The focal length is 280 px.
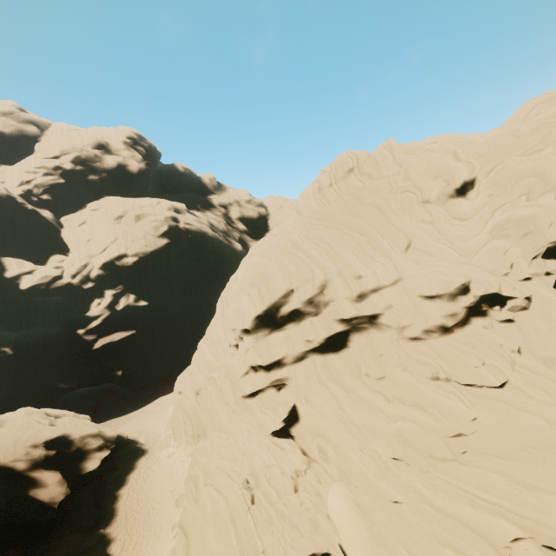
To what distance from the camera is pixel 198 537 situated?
666 inches

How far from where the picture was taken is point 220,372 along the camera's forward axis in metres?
32.2

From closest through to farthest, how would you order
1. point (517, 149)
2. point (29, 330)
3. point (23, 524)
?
point (23, 524)
point (517, 149)
point (29, 330)

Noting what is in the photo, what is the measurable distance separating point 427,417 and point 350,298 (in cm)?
1006

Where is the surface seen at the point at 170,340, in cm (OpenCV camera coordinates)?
(-2326, 1366, 6028)

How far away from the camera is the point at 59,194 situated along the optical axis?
63.2 meters

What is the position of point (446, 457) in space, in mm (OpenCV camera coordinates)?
(10223, 10910, 16906)

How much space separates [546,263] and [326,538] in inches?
906

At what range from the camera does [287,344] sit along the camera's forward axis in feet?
86.1

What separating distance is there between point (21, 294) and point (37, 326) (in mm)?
6881

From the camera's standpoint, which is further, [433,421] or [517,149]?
[517,149]

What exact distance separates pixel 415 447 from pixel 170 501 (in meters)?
21.3

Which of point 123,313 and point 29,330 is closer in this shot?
point 29,330

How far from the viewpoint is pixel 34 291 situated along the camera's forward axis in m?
50.5

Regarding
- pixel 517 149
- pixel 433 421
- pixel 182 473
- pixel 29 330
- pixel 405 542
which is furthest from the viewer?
pixel 29 330

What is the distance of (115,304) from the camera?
55688 millimetres

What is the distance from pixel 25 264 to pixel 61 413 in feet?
116

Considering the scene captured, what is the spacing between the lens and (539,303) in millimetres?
19125

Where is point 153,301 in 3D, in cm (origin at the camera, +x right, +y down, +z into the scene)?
(-2577, 494, 5747)

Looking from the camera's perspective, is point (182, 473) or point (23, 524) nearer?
point (23, 524)

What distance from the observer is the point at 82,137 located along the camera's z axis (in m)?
72.1

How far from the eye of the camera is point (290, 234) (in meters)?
29.9

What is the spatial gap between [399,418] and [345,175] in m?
27.9
